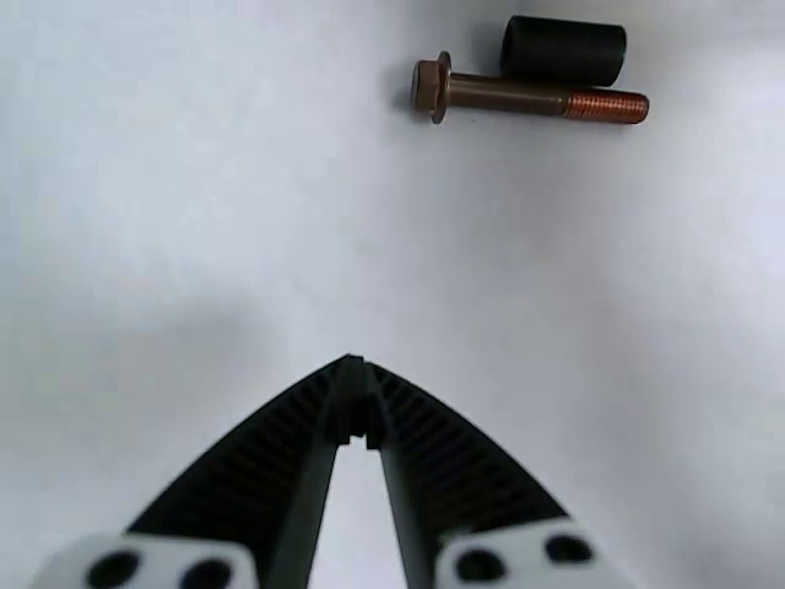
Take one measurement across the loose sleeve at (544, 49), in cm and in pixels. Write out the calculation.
Real size ≈ 3.6 cm
Edge pixels: (502, 46), (623, 57)
Size in the image = √((623 − 502)² + (57 − 46)²) = 121 px
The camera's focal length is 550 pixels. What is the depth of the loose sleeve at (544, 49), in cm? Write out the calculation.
Depth = focal length × real size ÷ size in the image = 550 × 3.6 ÷ 121 = 16.4 cm
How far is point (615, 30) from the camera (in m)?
0.166
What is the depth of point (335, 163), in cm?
17.3
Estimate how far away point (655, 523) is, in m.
0.173
